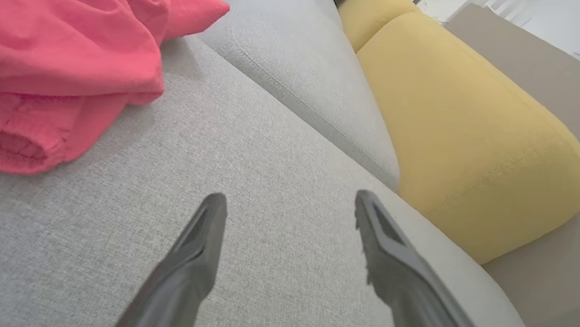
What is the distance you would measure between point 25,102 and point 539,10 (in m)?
2.226

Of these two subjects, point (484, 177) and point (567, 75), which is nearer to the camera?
point (484, 177)

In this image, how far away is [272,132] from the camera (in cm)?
36.8

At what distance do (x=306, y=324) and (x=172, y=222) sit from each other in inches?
4.70

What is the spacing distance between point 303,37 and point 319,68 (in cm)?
13.6

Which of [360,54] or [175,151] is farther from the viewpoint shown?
[360,54]

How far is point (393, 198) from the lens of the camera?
0.541 m

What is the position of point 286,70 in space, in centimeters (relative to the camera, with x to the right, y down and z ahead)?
(-0.7, -18.4, 64.9)

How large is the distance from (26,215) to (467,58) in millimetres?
1166

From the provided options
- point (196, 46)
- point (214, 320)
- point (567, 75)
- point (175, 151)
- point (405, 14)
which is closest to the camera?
point (214, 320)

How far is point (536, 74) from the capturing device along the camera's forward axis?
1141mm

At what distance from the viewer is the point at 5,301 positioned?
0.432 ft

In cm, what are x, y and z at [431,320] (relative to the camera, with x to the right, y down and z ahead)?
(2.8, 3.1, 6.2)

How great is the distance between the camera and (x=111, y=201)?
0.187 m

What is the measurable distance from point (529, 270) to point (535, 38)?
929 mm

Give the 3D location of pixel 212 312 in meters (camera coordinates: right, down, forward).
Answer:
(-0.046, 0.089, 0.189)

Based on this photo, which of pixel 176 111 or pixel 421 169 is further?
pixel 421 169

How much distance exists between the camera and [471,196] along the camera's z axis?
28.91 inches

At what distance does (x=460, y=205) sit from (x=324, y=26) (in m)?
0.758

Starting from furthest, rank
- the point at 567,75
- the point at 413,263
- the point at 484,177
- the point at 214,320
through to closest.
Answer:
the point at 567,75, the point at 484,177, the point at 214,320, the point at 413,263

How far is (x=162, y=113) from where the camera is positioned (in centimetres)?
26.1

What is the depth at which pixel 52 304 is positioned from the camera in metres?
0.142

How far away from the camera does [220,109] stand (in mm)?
324
